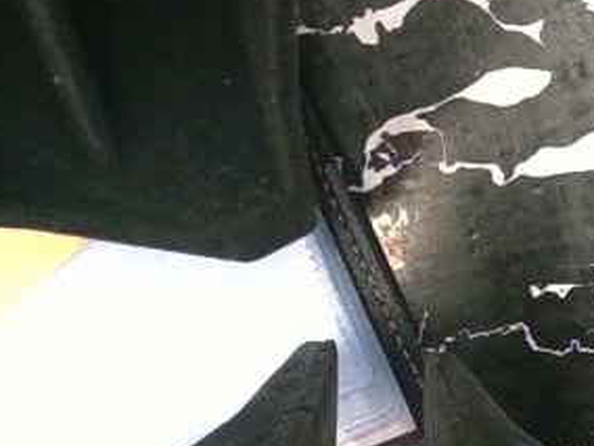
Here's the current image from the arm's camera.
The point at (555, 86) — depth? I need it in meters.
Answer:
0.156
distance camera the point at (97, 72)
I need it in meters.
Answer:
0.097
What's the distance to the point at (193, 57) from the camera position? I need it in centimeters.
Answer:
10.1
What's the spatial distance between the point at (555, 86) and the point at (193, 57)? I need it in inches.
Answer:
3.1
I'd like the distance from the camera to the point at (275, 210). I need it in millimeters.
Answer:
121
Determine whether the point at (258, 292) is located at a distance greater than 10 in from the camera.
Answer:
no
